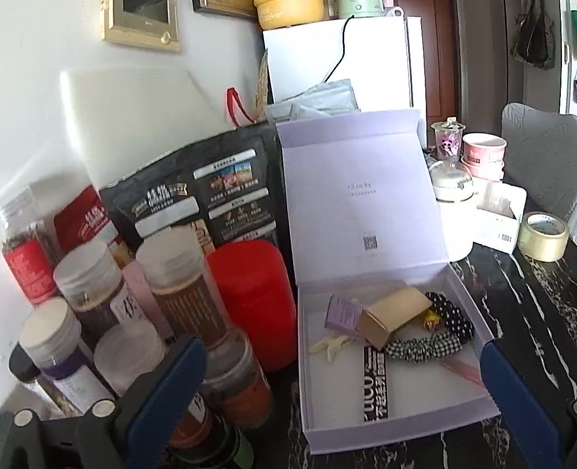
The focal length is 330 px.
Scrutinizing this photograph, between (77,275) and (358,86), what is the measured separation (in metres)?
0.975

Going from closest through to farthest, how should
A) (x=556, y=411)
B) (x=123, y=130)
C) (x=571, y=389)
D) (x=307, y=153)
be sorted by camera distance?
1. (x=556, y=411)
2. (x=571, y=389)
3. (x=123, y=130)
4. (x=307, y=153)

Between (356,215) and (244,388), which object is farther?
(356,215)

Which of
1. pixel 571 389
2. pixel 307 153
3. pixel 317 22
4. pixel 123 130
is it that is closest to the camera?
pixel 571 389

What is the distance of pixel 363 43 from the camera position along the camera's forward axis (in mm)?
886

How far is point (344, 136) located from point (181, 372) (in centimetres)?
47.3

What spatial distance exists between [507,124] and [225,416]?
998 millimetres

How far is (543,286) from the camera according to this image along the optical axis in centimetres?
40.9

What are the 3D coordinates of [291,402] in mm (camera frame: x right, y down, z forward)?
(-2, 200, 360)

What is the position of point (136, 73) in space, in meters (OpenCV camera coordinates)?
(-0.261, -0.263, 0.460)

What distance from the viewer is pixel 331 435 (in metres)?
0.272

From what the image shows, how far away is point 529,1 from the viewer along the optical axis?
136.5 cm

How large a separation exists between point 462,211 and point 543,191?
405 mm

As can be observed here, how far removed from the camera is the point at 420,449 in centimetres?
26.9

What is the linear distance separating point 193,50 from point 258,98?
215 millimetres

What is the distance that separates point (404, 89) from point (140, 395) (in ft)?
3.607

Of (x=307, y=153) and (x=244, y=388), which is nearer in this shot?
(x=244, y=388)

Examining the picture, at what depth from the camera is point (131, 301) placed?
0.265 m

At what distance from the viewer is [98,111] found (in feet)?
1.234

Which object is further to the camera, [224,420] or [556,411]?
[224,420]

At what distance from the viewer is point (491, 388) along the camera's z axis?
8.6cm

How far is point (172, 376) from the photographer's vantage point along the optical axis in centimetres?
8.8

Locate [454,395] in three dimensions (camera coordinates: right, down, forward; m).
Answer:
(0.184, 0.186, 0.310)
